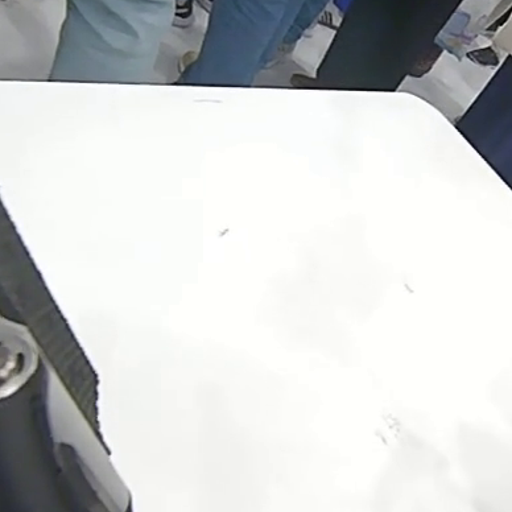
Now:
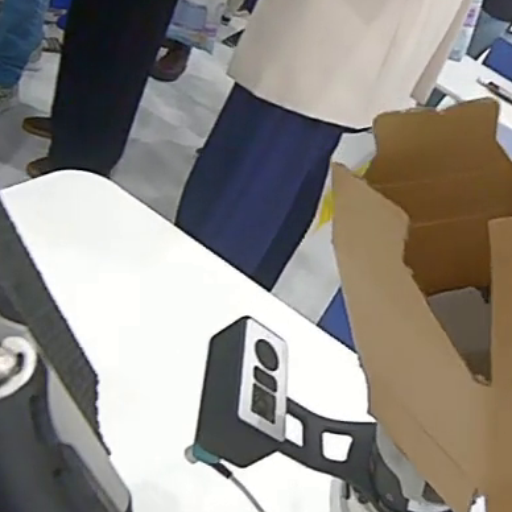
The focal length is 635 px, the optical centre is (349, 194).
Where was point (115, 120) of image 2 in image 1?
hidden
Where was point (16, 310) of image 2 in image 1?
on the gripper
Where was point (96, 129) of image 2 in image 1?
hidden
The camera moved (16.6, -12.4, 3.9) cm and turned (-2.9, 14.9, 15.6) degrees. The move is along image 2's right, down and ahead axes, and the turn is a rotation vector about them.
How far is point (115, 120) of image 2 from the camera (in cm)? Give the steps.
Same point in image 1: hidden, so can't triangulate
Depth by eye: about 179.0 cm
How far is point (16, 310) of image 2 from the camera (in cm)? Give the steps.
Same point in image 1: it moves with the camera, so can't triangulate
Depth by eye: about 8.8 cm
